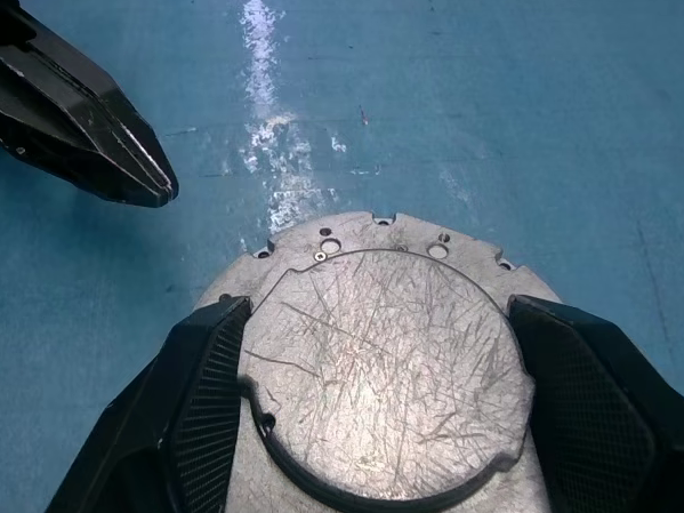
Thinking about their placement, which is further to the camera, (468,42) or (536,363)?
(468,42)

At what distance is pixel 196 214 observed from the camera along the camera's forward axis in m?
0.16

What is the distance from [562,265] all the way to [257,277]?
4.35 inches

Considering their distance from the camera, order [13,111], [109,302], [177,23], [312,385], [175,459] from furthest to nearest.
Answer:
[177,23] → [109,302] → [13,111] → [312,385] → [175,459]

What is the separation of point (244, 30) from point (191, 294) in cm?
12.9

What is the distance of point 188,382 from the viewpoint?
6.8 cm

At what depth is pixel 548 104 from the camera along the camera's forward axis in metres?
0.19

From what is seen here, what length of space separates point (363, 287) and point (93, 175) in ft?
0.25

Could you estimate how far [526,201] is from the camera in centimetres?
17.0

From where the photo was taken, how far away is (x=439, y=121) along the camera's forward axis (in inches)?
7.27

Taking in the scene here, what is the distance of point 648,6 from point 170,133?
239mm

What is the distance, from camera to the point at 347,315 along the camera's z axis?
0.09 meters

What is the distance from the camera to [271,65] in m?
0.19

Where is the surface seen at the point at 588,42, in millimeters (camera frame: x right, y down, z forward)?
(116, -101, 214)

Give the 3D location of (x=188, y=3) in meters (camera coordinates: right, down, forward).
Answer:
(-0.072, -0.118, 0.208)

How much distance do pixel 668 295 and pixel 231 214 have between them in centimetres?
15.5

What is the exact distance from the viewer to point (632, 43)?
215 mm

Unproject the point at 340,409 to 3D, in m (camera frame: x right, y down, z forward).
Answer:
(0.000, 0.028, 0.082)

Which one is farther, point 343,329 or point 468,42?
point 468,42

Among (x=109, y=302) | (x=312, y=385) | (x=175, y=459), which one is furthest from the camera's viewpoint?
(x=109, y=302)

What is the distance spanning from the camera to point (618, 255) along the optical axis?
16.2 centimetres

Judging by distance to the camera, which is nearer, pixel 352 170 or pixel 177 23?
pixel 352 170

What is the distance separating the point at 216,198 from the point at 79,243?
48 mm
